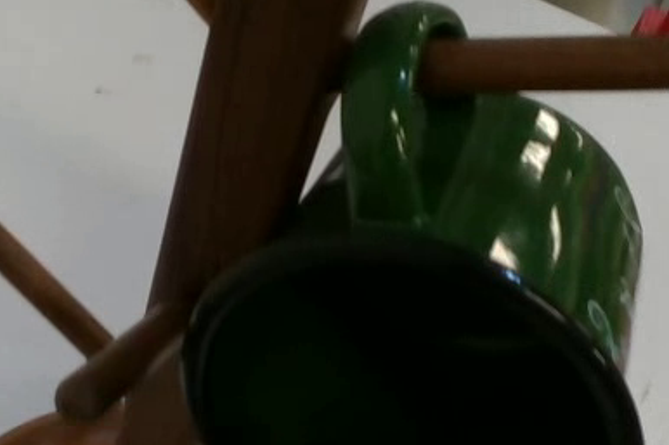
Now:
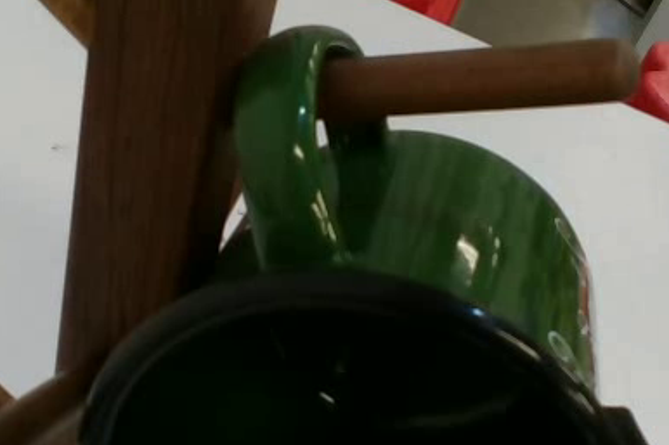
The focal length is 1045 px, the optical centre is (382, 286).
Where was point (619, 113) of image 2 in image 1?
hidden
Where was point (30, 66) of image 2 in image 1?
[73, 13]
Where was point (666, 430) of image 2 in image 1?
out of view
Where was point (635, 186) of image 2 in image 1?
[659, 129]
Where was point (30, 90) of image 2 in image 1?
[74, 36]
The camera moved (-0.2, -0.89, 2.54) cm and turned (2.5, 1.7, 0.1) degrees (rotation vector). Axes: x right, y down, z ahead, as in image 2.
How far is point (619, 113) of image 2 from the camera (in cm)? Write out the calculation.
In image 1: hidden, so can't triangulate
Depth ~ 75.9 cm
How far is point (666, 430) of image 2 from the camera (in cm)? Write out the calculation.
In image 1: out of view, so can't triangulate
Depth ~ 55.7 cm
